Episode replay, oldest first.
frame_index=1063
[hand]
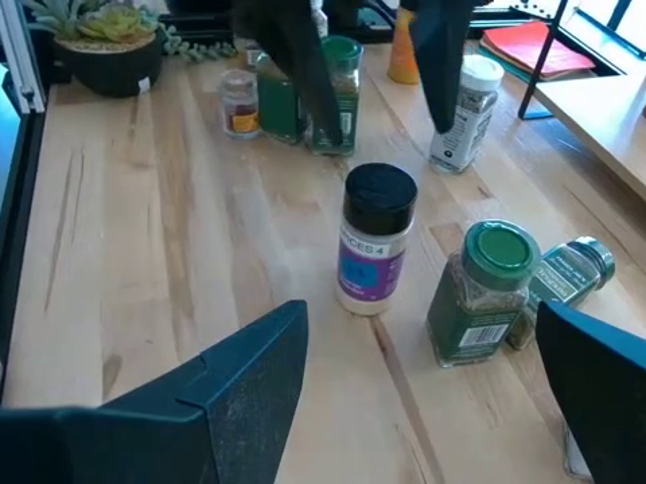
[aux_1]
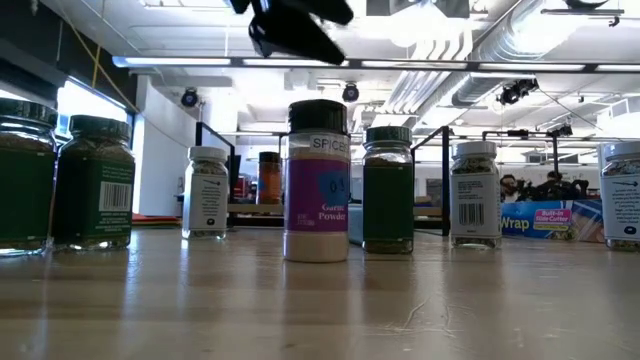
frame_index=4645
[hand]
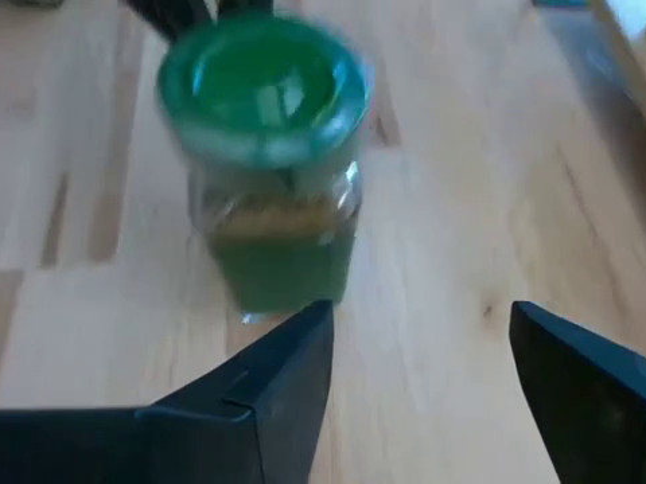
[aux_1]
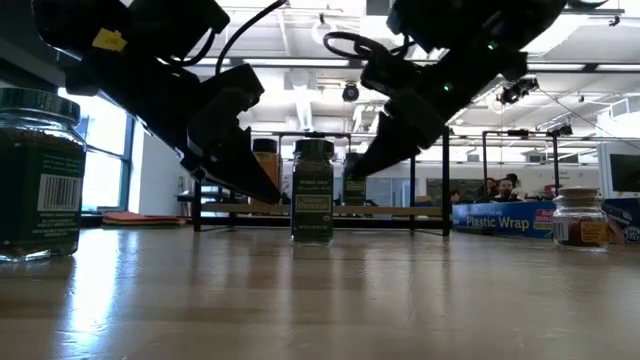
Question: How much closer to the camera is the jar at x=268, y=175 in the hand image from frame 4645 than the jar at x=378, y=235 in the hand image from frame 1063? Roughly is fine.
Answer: 165 mm

